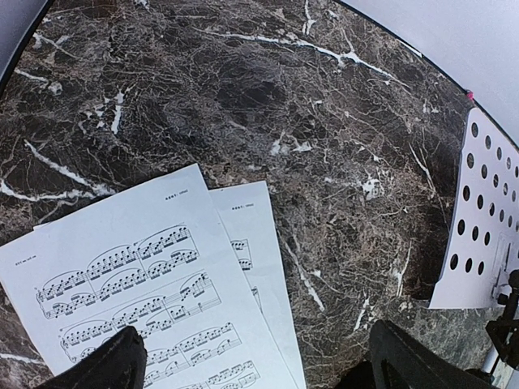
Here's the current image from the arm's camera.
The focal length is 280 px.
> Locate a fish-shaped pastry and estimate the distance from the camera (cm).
Not in frame.
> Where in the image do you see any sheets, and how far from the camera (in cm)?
(x=138, y=284), 20.9 cm
